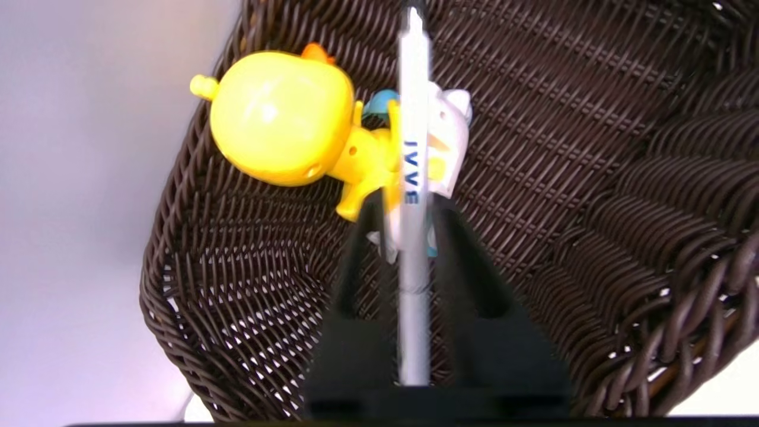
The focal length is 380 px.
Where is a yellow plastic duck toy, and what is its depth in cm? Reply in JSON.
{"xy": [291, 137], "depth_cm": 13.9}
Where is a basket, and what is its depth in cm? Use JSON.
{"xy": [607, 194], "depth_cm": 18.3}
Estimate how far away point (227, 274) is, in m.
0.226
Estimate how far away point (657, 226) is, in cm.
13.4
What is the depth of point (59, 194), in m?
0.158
